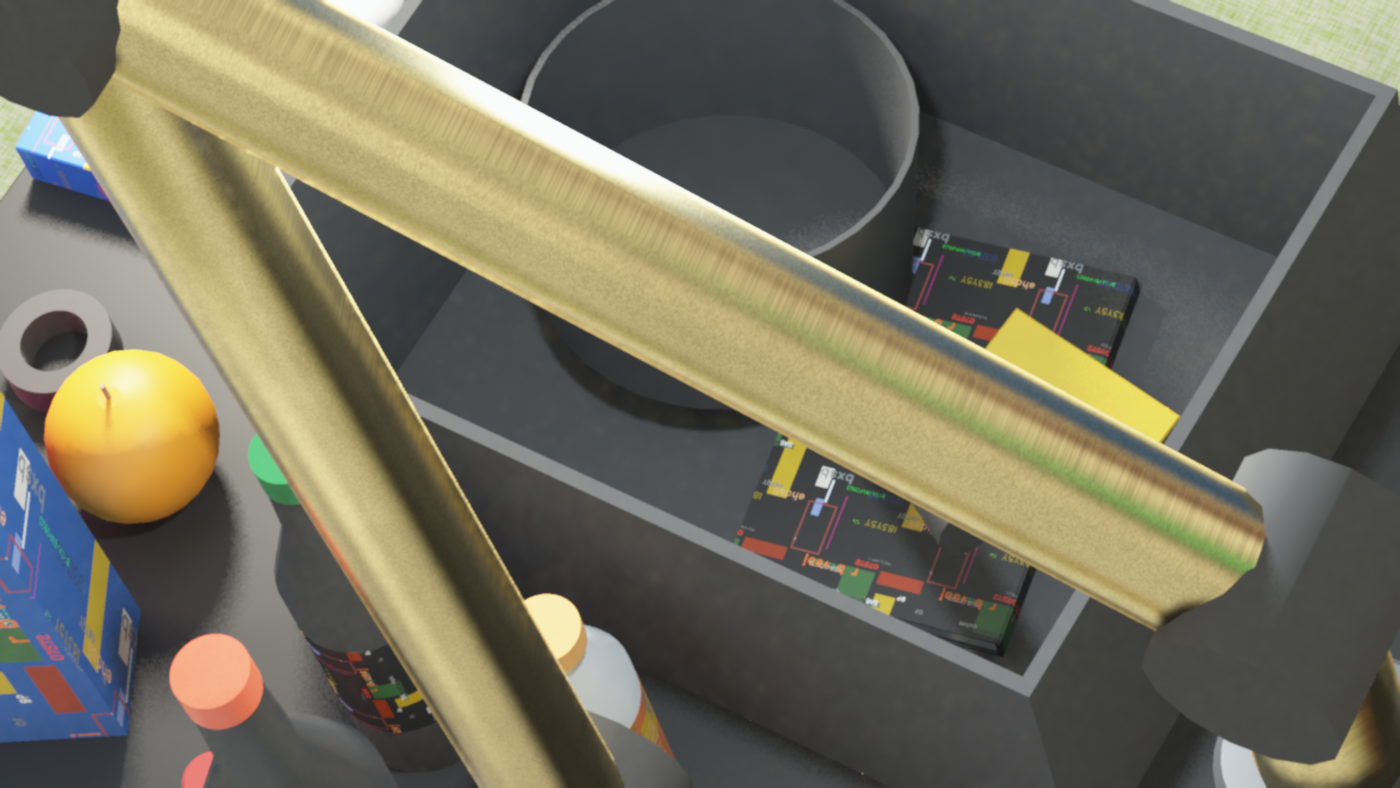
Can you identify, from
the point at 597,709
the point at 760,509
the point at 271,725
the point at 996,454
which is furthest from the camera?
the point at 760,509

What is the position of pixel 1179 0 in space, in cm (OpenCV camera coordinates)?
(33.4, -27.4, 326.2)

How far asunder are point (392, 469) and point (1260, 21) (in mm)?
1820

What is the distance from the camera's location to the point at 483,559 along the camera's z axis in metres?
1.58

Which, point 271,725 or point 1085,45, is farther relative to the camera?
point 1085,45

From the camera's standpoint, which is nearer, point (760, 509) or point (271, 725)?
point (271, 725)

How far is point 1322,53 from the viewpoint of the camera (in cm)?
321.8

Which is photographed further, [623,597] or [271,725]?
[623,597]

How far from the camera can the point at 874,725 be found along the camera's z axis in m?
1.89

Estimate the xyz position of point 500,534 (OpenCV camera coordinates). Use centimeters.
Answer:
(-8.3, 5.9, 195.2)

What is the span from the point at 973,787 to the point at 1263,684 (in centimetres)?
58.3

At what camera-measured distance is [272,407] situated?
1464 mm

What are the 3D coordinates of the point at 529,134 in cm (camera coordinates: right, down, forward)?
(-4.7, -7.2, 130.2)

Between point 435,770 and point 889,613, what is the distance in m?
0.20

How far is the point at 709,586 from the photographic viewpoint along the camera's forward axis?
6.109 ft

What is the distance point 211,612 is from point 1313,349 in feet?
1.64

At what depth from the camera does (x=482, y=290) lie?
2.11 metres

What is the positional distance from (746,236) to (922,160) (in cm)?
78.9

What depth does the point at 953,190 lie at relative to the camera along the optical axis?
208.5 centimetres

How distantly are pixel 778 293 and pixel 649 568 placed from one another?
23.10 inches

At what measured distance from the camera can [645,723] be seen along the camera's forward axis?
1893 millimetres

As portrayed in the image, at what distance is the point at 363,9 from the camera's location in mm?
2149

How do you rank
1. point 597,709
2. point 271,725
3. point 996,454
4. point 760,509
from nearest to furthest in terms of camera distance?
point 996,454 → point 271,725 → point 597,709 → point 760,509
